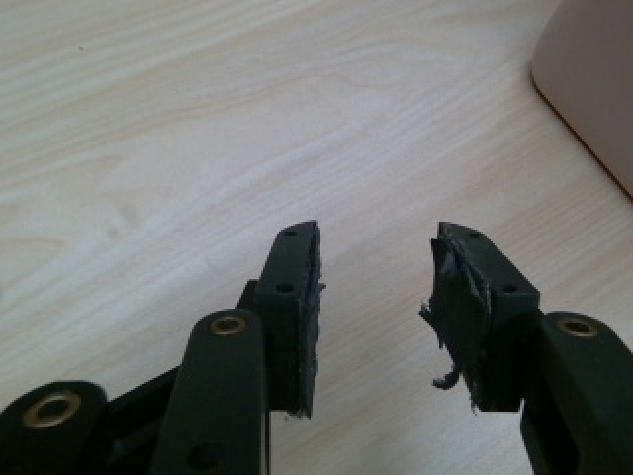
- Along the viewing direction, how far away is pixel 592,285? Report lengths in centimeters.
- 15.4 cm
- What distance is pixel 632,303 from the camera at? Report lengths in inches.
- 6.0 in
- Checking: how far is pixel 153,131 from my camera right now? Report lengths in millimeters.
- 171 mm
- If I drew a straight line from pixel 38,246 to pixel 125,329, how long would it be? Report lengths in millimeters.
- 45 mm
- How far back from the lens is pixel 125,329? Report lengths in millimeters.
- 147 mm
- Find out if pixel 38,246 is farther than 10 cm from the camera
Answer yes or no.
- yes
